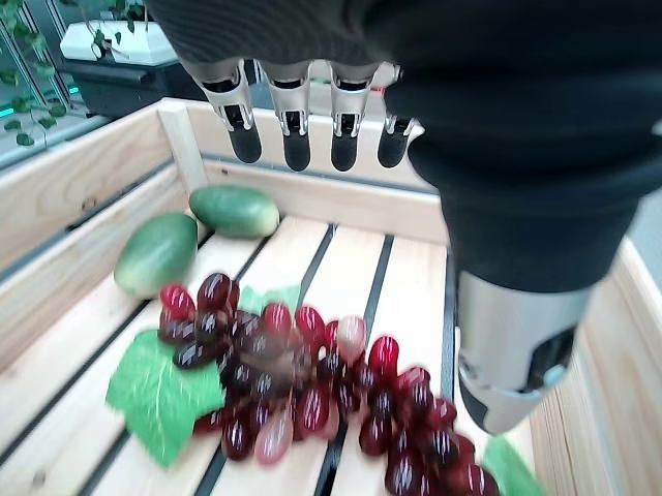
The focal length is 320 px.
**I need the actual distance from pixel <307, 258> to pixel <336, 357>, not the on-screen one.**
Just about 16.7 centimeters.

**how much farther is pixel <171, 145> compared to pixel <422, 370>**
My estimate is 16.7 centimeters.

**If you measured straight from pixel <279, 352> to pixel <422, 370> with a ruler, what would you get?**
Approximately 9.9 centimeters.

